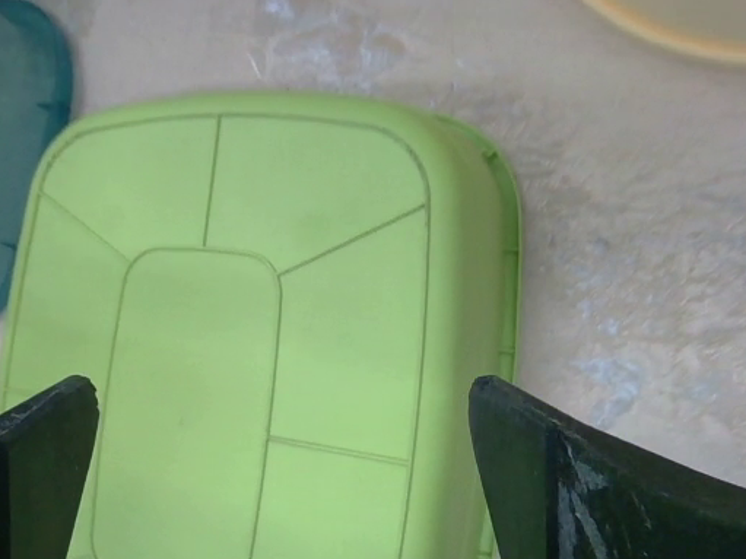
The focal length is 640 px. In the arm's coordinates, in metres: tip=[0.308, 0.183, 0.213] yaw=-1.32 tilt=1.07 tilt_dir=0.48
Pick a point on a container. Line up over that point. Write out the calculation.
Container: at (266, 267)
Spot straight below the gripper: (400, 395)
Gap right in the picture ~ -0.059 m
Gap up in the picture ~ 0.057 m
Picture right, in the arm's axes = (cos(yaw), sin(yaw)) = (cos(-1.32), sin(-1.32)) = (0.248, -0.969)
Picture up, in the arm's axes = (-sin(yaw), cos(yaw)) = (0.969, 0.248)
Move = gap right * picture right + gap up * picture up = -0.059 * (0.248, -0.969) + 0.057 * (0.969, 0.248) = (0.041, 0.071) m
New position = tip + move = (0.308, 0.183) + (0.041, 0.071) = (0.349, 0.254) m
Length of the move = sqrt(0.041**2 + 0.071**2) = 0.082 m
Already lined up (within 0.02 m)? 0.082 >= 0.02, so no
